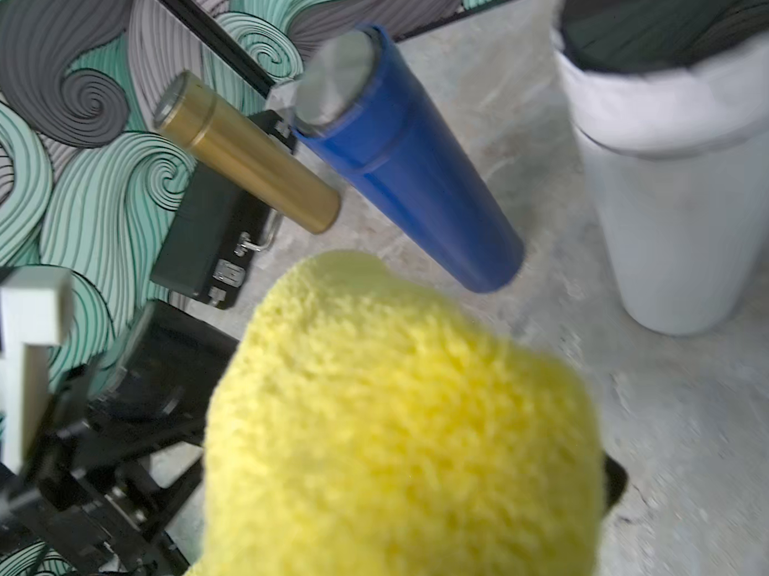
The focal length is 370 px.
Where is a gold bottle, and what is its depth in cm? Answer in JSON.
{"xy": [197, 120], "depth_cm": 36.0}
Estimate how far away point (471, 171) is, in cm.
24.3
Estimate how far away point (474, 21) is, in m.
0.465
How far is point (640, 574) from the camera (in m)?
0.227
